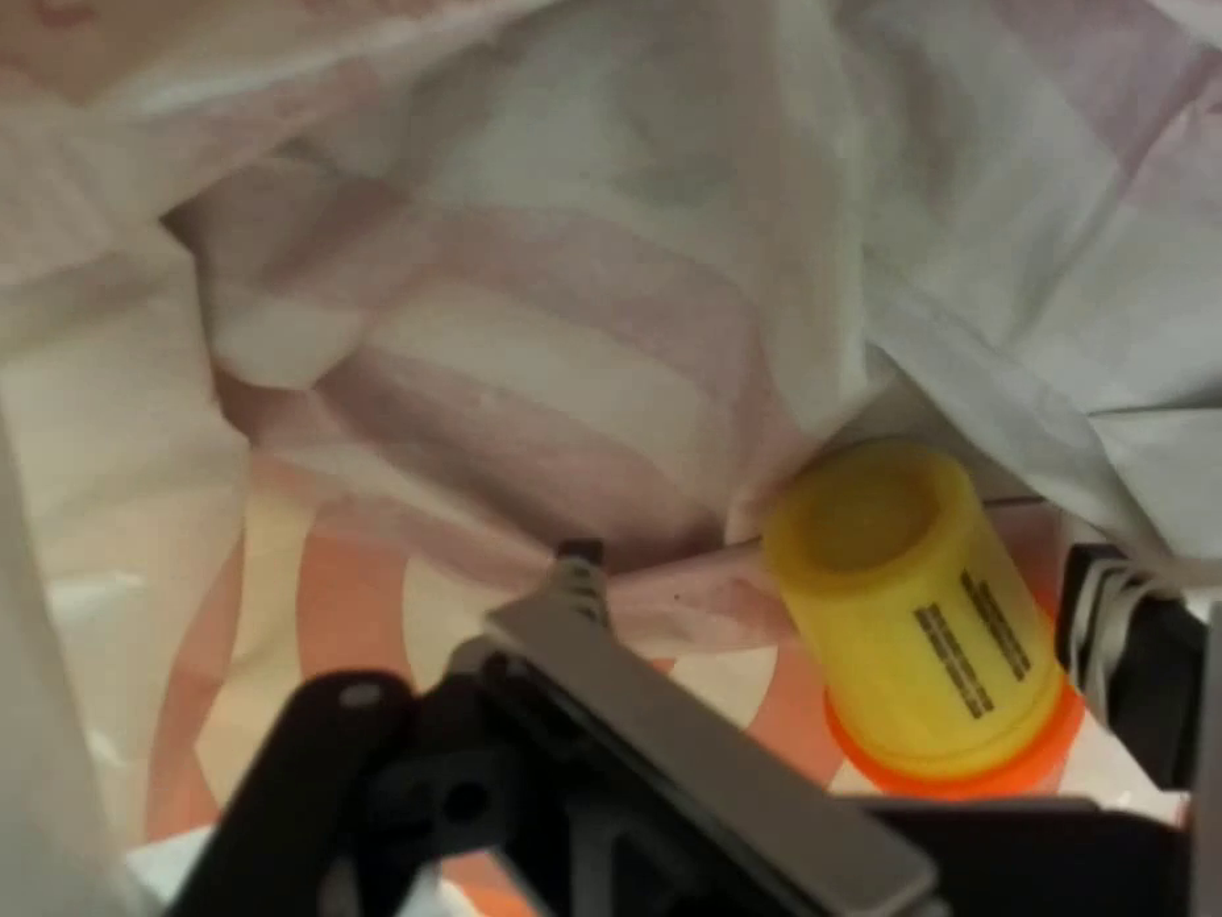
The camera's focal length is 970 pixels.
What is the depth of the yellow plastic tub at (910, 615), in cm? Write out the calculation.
Physical span ≈ 3.9 cm
Edge pixels: (817, 668), (1022, 580)
Span in the image = √((1022 - 817)² + (668 - 580)²) = 223 px
Distance from the camera = focal length × physical span / span in the image = 970 × 3.9 / 223 = 17.0 cm
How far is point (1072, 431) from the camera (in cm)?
17.3
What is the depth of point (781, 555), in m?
0.173
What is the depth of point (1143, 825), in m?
0.093
